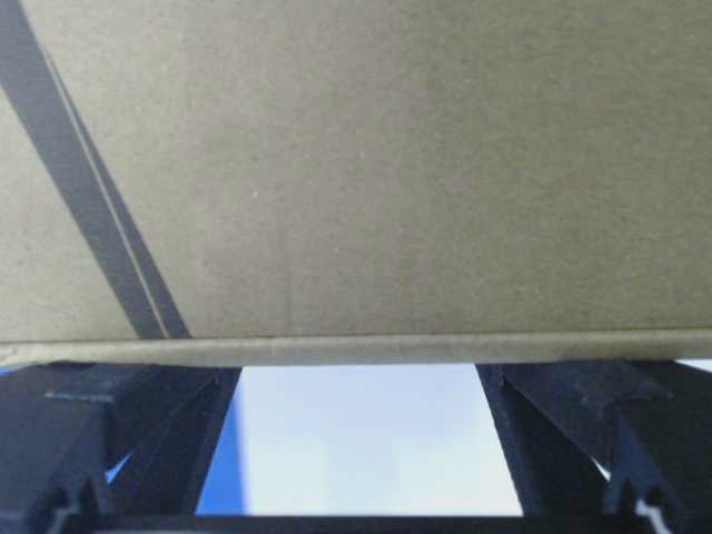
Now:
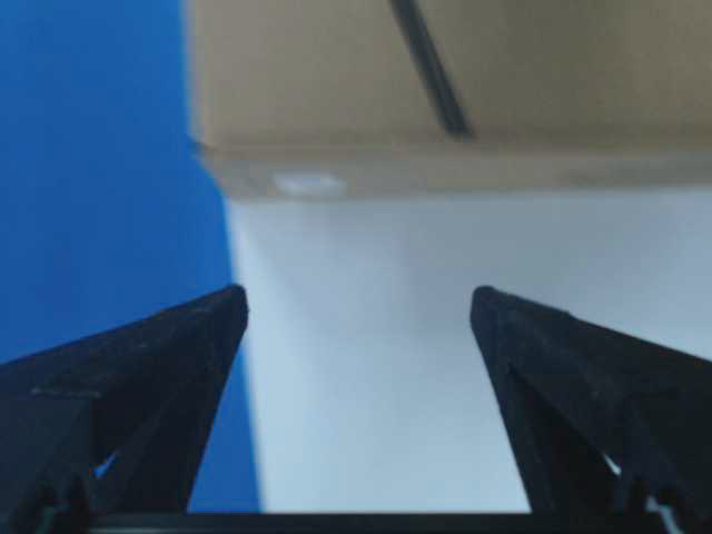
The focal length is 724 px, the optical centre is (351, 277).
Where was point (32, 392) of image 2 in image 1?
on the gripper
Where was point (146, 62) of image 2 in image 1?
out of view
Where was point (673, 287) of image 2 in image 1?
out of view
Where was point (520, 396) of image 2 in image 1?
on the gripper
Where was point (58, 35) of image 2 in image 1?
out of view
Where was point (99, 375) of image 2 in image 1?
on the gripper
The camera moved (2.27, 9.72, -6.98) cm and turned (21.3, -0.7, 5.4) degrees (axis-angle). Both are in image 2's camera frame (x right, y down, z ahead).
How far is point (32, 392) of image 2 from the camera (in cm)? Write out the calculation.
Same point in image 1: it moves with the camera, so can't triangulate
Estimated depth ≈ 8.9 cm
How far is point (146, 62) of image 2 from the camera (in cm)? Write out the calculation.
Same point in image 1: out of view, so can't triangulate
Estimated depth ≈ 34.8 cm
